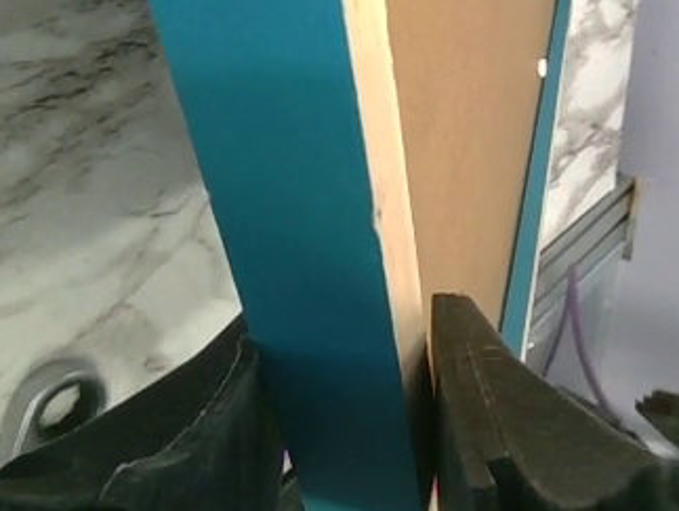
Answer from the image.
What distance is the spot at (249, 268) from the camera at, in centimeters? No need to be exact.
11 cm.
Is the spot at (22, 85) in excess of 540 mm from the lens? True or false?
False.
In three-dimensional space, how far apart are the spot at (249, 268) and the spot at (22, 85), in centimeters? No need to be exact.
20 cm.
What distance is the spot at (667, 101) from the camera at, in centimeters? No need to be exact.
69 cm.
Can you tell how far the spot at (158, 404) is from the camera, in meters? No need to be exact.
0.09 m.
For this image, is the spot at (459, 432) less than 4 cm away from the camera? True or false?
False.
